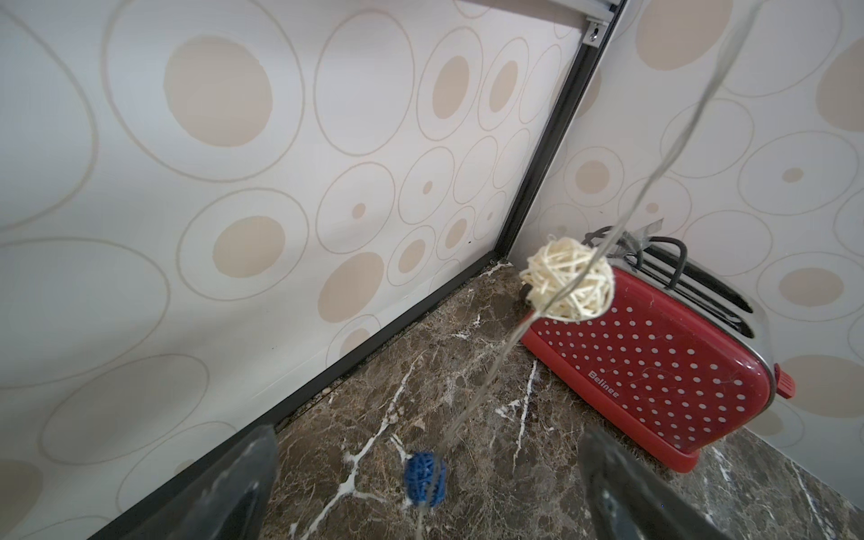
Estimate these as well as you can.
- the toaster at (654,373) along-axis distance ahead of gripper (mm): 218
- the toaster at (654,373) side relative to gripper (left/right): right
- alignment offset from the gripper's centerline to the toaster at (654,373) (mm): 281 to the right, 189 down
